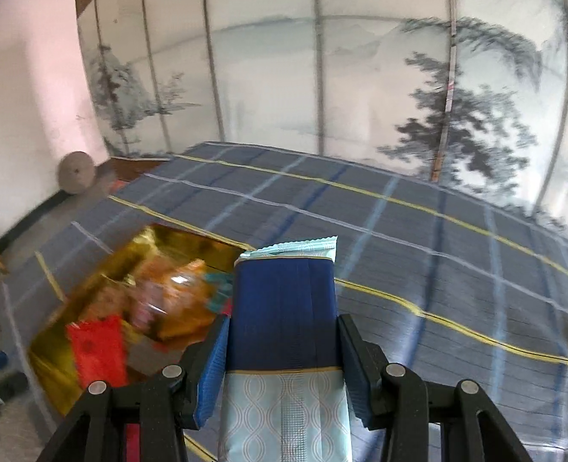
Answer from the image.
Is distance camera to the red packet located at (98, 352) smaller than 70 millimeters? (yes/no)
no

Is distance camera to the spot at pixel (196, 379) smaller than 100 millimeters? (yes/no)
yes

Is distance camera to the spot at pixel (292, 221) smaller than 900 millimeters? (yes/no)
yes

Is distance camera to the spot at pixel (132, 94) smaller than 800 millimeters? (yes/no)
no

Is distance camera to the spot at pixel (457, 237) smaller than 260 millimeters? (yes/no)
no

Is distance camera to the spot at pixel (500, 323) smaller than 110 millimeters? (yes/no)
no

